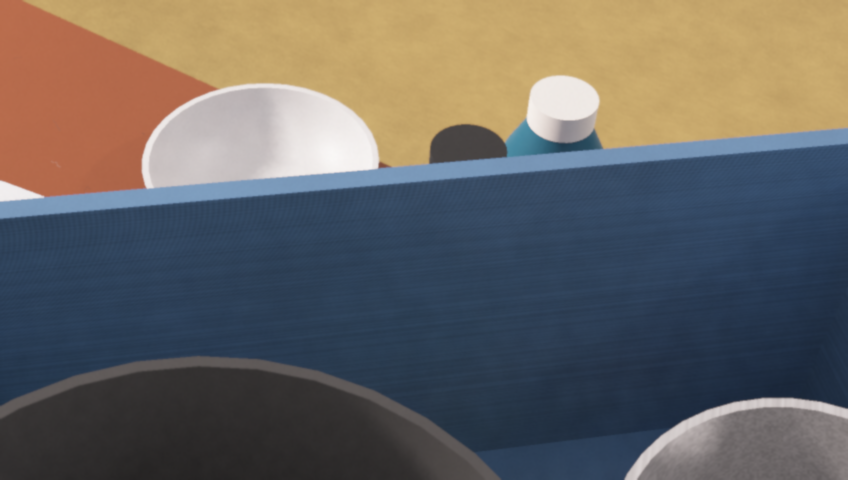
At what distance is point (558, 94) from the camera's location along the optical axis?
0.545m

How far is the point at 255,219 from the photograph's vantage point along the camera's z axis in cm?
41.8

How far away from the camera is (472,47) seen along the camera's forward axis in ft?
5.948

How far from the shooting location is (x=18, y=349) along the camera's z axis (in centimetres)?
44.3

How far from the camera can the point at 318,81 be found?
1742mm

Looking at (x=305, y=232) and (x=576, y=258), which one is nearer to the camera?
(x=305, y=232)

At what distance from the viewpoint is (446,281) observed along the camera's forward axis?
0.459 meters

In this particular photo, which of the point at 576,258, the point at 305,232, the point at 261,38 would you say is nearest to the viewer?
the point at 305,232

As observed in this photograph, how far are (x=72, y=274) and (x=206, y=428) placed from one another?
0.402 feet

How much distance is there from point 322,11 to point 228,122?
4.019ft

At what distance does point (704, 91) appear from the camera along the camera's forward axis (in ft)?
5.804

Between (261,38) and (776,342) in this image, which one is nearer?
(776,342)

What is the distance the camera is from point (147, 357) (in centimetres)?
45.9

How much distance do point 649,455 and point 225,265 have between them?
0.542ft

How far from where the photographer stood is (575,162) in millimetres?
429

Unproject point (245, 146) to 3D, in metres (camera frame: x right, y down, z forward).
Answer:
(-0.096, -0.050, 0.666)

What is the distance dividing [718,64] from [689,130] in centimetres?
16.3

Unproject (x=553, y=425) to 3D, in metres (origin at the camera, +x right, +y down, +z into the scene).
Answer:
(0.056, 0.081, 0.540)

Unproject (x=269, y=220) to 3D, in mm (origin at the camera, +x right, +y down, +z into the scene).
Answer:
(-52, -7, 420)

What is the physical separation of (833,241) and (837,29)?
1.517 meters

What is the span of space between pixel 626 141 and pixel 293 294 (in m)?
1.287

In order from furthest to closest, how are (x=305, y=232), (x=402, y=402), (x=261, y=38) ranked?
(x=261, y=38)
(x=402, y=402)
(x=305, y=232)

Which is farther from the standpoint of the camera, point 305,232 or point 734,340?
point 734,340
